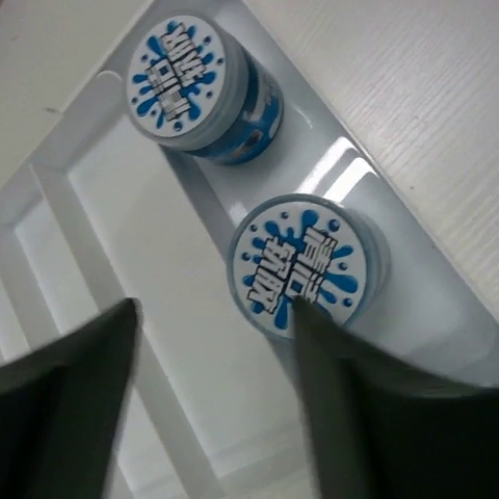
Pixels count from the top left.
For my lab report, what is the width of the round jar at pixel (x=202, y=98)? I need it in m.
0.060 m.
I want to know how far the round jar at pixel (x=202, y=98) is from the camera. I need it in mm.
191 mm.
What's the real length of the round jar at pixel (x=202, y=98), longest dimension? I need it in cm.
8.8 cm.
